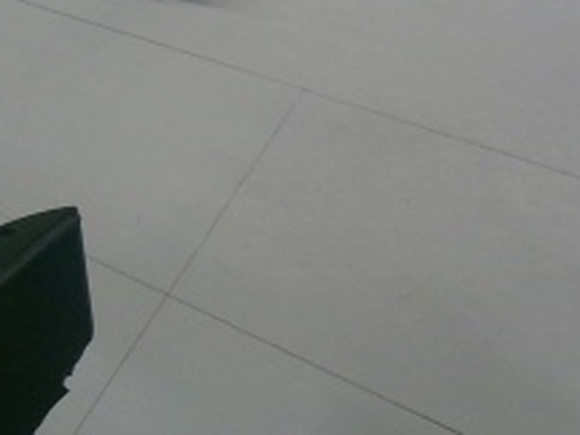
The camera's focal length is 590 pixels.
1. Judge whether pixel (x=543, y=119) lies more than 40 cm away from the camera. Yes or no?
No.
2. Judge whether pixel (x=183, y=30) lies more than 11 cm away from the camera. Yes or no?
Yes.
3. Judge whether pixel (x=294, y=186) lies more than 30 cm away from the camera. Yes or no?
No.
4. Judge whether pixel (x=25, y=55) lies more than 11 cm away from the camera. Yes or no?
Yes.
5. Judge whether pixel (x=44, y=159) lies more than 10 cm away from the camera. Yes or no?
Yes.
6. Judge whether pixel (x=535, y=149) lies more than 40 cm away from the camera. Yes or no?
No.
